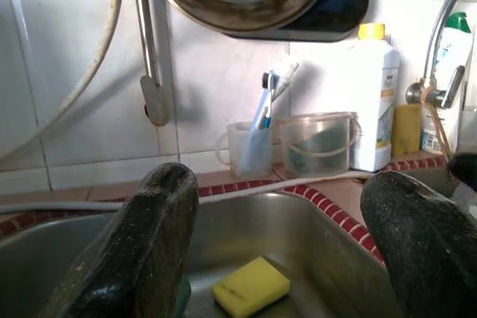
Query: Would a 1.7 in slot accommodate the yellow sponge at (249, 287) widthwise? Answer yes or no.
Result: No.
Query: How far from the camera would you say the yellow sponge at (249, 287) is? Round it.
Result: 47 cm.
